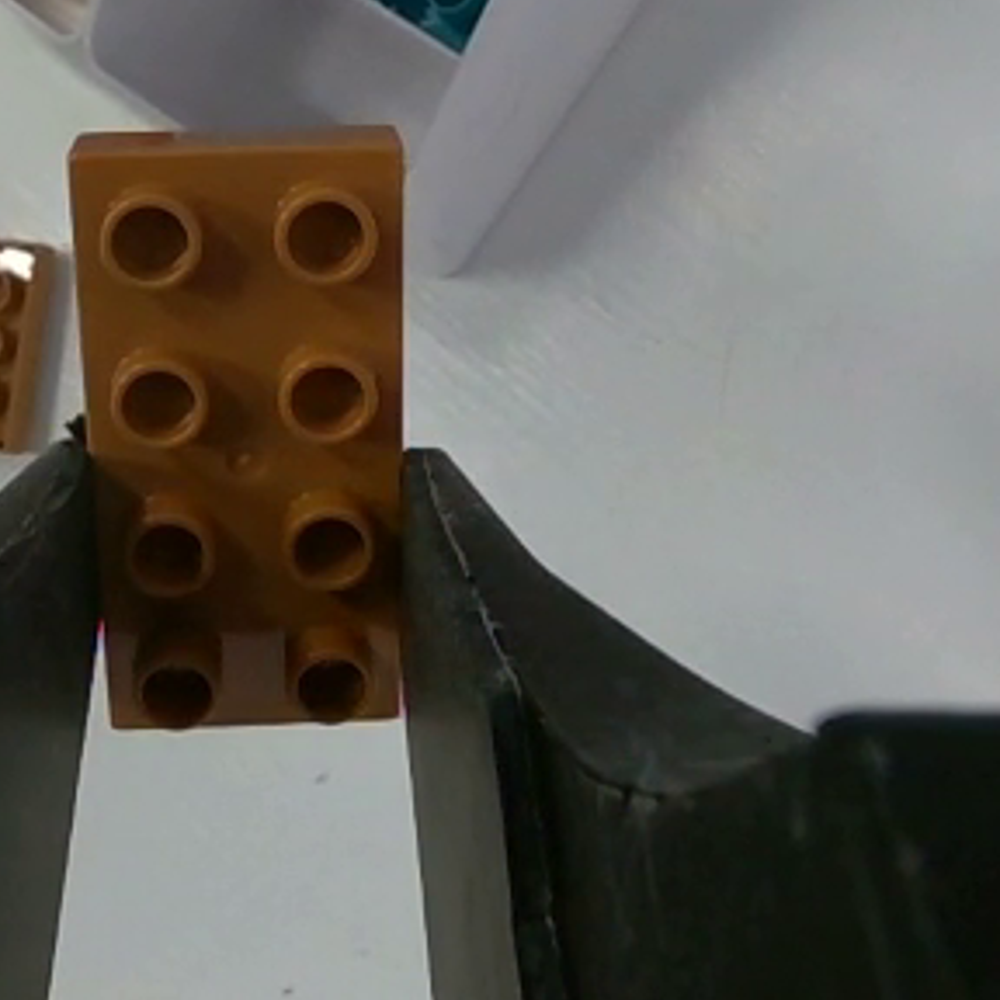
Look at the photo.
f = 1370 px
Tip to tip, the orange-brown brick measures about 2.4 inches.
Edge to edge, the orange-brown brick spans 1.2 inches.
The orange-brown brick is at a depth of 5.2 inches.
